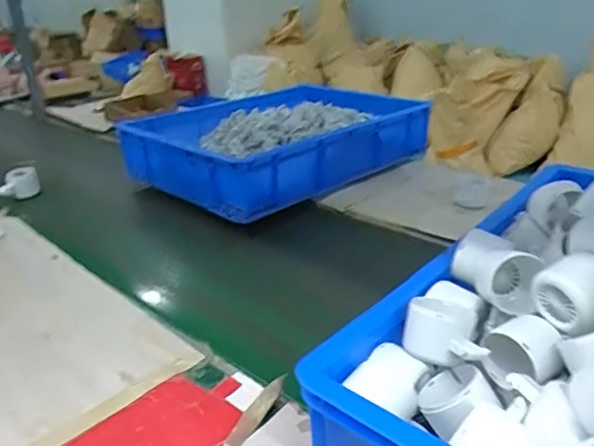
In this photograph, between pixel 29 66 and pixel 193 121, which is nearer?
pixel 193 121

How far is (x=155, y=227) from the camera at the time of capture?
1272 mm

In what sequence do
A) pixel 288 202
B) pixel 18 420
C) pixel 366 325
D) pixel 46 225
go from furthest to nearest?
pixel 46 225, pixel 288 202, pixel 18 420, pixel 366 325

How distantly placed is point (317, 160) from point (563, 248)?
0.574 meters

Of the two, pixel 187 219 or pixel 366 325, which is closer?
pixel 366 325

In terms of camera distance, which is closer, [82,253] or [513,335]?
[513,335]

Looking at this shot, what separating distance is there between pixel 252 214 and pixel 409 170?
409mm

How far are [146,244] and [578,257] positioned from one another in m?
1.047

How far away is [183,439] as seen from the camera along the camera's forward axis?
536mm

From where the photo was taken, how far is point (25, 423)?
578 millimetres

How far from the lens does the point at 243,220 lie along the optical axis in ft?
3.091

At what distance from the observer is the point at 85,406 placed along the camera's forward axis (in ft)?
1.938

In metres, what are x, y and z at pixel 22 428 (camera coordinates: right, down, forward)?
(-0.290, 0.217, 0.573)

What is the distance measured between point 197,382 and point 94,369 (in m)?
0.131

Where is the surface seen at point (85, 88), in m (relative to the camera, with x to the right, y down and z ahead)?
(-0.737, -0.468, 1.894)

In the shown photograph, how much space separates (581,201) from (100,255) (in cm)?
115.3

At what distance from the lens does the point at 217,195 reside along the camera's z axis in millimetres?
1055

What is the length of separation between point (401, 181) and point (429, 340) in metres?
0.681

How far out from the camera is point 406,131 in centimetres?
117.3

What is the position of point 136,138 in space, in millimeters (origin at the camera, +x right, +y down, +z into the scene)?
(-322, -169, 1087)

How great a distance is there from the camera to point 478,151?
9.241ft

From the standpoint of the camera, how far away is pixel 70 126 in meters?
1.806

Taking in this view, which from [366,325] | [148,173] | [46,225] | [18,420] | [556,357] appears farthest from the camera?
[46,225]
